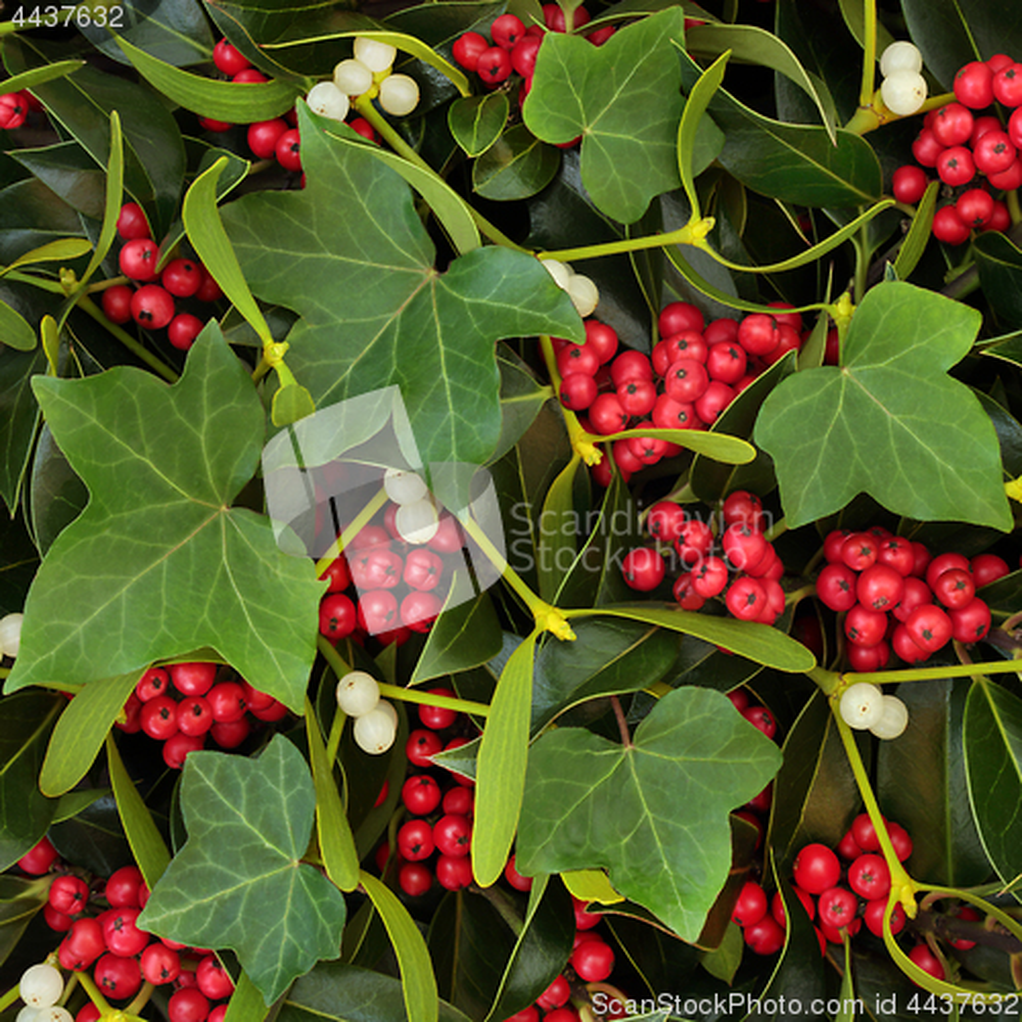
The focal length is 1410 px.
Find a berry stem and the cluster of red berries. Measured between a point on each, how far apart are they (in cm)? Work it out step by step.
Berry stem: at (875, 816), depth ≈ 28.4 cm
Cluster of red berries: at (669, 377), depth ≈ 27.9 cm
Difference in the image plane ≈ 9.7 cm
Depth difference = 28.4 - 27.9 = 0.5 cm
Distance = sqrt(difference in the image plane^2 + depth difference^2) = sqrt(9.7^2 + 0.5^2) = 9.7 cm
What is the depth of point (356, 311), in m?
0.265
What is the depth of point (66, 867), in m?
0.307
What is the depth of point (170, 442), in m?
0.261
